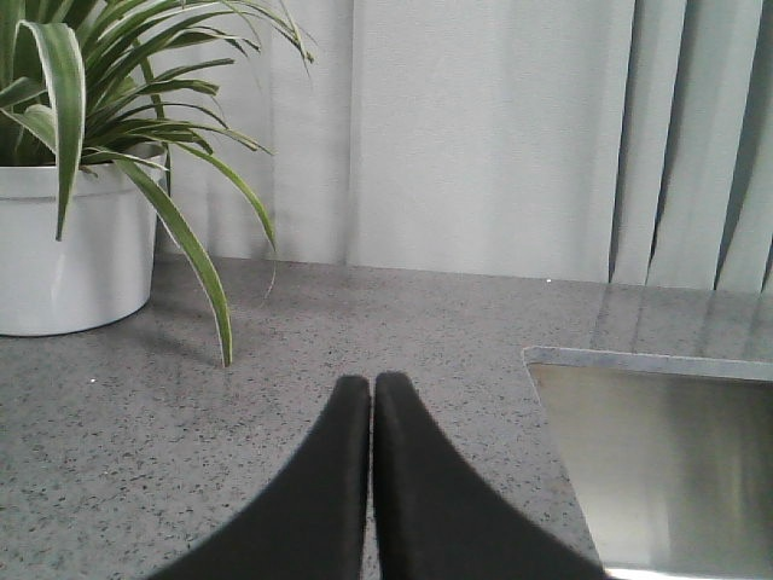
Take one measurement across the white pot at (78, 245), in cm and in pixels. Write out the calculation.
True span ≈ 12.1 cm
Endpoints: (78, 177), (78, 331)
Span in the image = 331 − 177 = 154 px
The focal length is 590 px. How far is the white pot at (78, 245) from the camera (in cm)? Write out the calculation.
Distance = focal length × true span ÷ span in the image = 590 × 12.1 ÷ 154 = 46.4 cm
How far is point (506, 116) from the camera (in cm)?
60.7
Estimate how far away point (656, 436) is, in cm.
47.1
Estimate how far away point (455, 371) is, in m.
0.44
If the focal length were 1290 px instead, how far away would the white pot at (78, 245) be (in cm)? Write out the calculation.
Distance = focal length × true span ÷ span in the image = 1290 × 12.1 ÷ 154 = 101.4 cm
